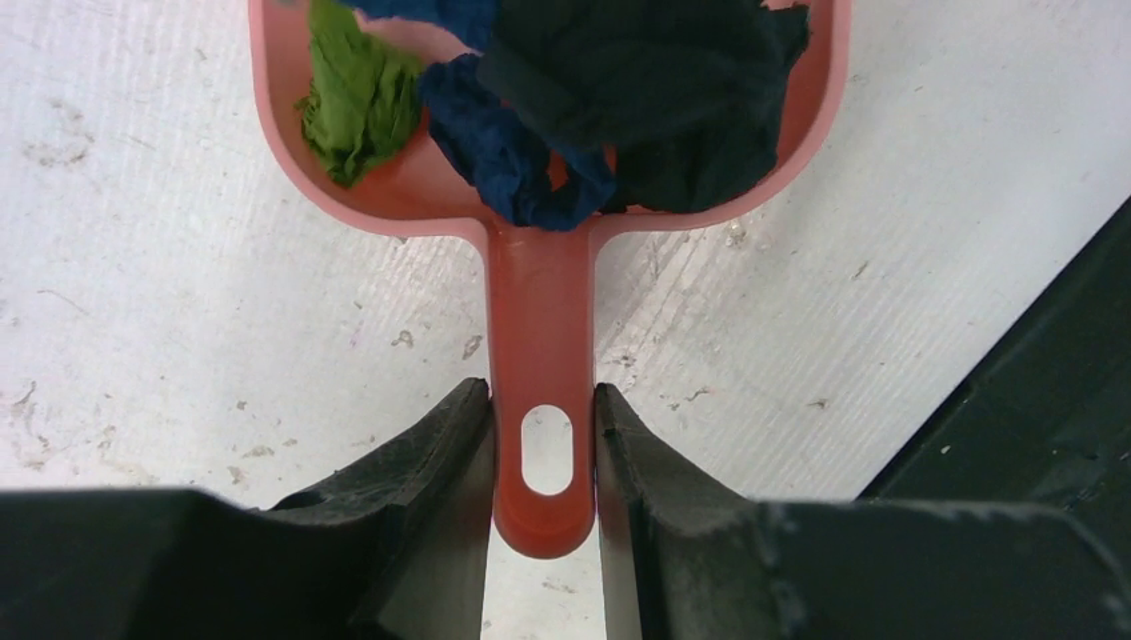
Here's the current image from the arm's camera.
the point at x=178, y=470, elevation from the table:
0 millimeters
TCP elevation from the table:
52 millimeters
